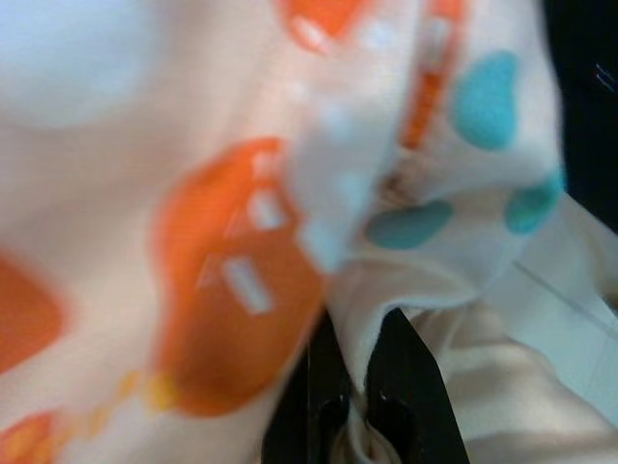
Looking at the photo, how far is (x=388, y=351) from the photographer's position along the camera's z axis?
7.6cm

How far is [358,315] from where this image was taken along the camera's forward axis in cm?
7.6

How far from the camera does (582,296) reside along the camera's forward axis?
2.875ft

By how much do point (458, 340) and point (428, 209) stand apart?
0.05m

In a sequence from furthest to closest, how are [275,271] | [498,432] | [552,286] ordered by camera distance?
[552,286] → [498,432] → [275,271]

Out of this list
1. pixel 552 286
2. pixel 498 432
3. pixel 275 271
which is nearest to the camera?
pixel 275 271

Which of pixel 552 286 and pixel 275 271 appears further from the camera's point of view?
pixel 552 286

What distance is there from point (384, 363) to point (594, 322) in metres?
1.02

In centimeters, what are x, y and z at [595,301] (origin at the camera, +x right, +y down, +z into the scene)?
(64.3, 16.3, 88.4)

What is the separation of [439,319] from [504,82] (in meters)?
0.05

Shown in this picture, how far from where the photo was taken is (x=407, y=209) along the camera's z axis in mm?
74

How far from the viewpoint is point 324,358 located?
7.3cm

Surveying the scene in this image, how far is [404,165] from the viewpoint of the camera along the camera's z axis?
7.2cm

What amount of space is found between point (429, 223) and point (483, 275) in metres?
0.02

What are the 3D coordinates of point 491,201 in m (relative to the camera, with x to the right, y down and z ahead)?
(0.034, -0.005, 0.074)

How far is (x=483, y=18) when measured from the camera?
6.5 cm

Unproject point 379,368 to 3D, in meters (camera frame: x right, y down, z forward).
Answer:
(0.013, 0.026, 0.073)

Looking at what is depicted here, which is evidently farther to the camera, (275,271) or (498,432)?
(498,432)

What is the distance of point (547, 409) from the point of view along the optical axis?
0.10m

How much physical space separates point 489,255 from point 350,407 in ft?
0.14

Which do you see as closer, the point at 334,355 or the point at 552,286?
the point at 334,355

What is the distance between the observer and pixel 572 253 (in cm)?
88.2
